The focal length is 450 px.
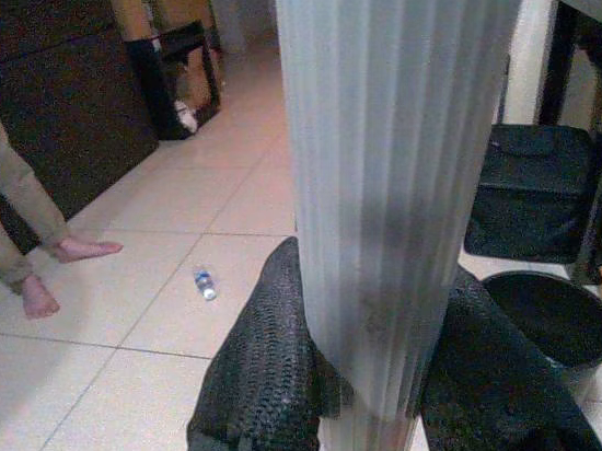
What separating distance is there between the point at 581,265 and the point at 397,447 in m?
1.221

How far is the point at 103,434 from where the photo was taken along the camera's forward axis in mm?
976

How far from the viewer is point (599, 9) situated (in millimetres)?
978

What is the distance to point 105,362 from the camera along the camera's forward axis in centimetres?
115.0

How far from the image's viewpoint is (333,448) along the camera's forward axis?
0.287ft

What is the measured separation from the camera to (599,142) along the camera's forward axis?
0.982m

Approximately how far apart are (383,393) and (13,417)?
126.5 cm

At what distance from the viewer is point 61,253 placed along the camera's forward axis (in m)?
1.556

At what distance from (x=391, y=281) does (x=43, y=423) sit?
1.221 m

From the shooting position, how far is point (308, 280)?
0.064m

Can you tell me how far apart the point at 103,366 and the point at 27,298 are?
0.431 metres

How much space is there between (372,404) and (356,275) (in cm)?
2.6

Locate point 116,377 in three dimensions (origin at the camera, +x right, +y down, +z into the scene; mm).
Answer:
(-455, 374, 1105)

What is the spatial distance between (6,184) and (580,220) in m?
1.681

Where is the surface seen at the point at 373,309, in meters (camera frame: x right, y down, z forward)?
(0.010, 0.011, 0.060)

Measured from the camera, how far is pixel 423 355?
0.222 ft

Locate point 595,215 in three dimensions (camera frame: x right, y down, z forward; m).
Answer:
(0.691, -0.025, 1.001)

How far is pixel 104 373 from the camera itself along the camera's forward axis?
111.9 centimetres
